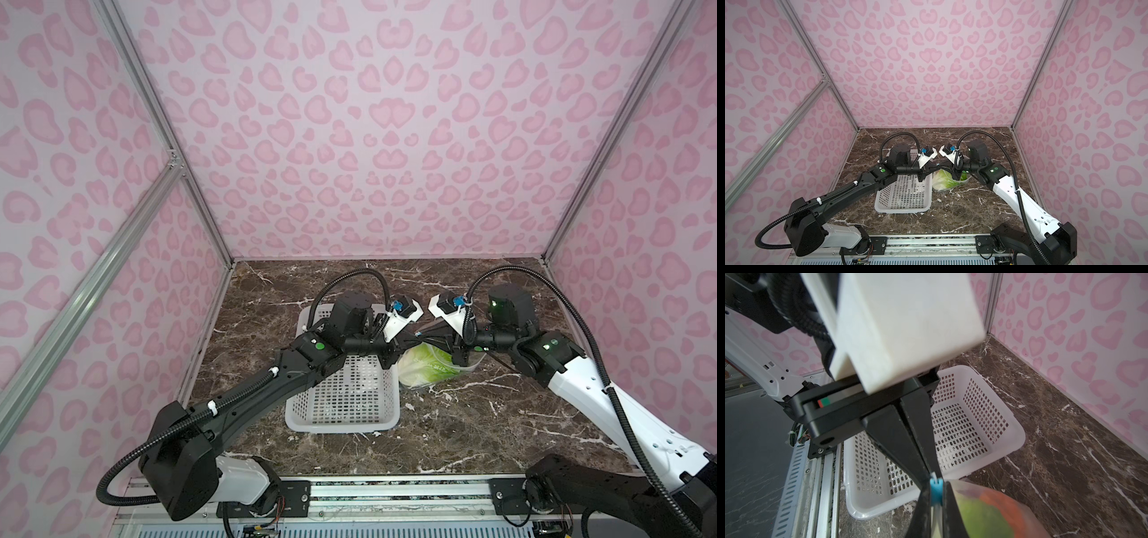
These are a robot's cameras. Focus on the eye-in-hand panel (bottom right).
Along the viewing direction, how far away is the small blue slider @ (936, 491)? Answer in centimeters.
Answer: approximately 8.8 cm
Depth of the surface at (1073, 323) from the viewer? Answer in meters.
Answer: approximately 0.445 m
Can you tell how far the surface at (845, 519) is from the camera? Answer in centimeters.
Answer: approximately 31.9 cm
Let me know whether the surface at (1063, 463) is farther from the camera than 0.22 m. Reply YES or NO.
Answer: YES
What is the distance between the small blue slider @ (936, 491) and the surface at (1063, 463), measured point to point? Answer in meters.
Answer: approximately 0.420 m
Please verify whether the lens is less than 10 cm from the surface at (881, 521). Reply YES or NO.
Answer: NO
